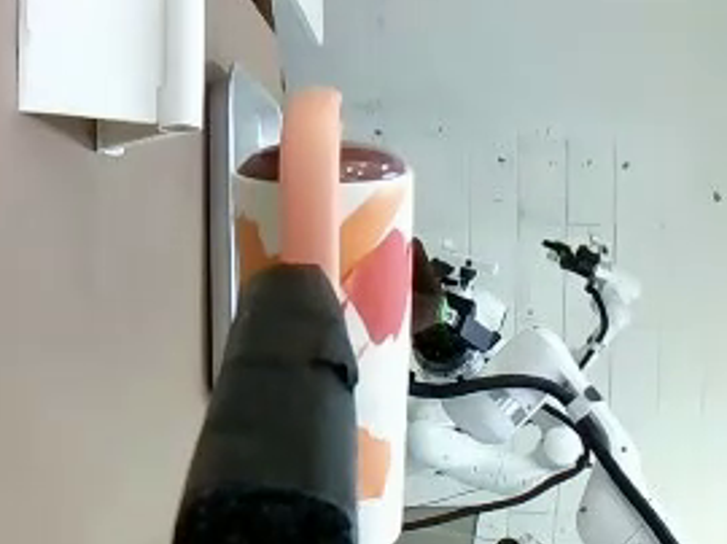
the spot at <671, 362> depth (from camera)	4.070 m
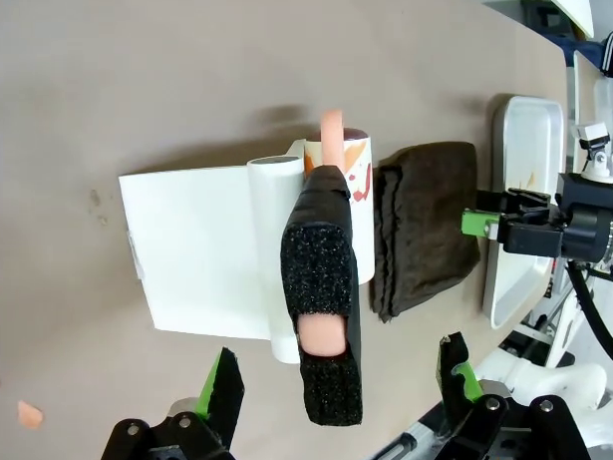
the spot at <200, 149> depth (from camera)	0.218 m
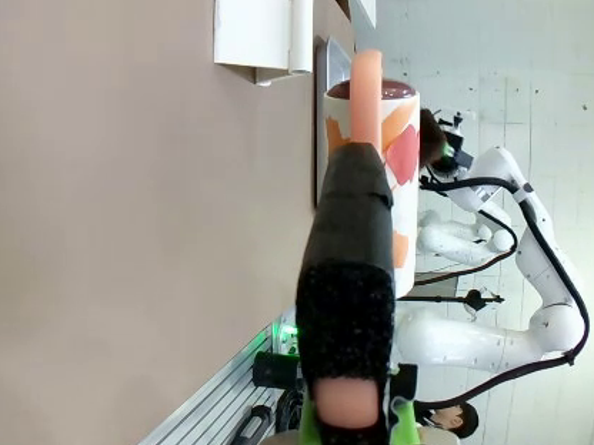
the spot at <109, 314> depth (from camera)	0.367 m
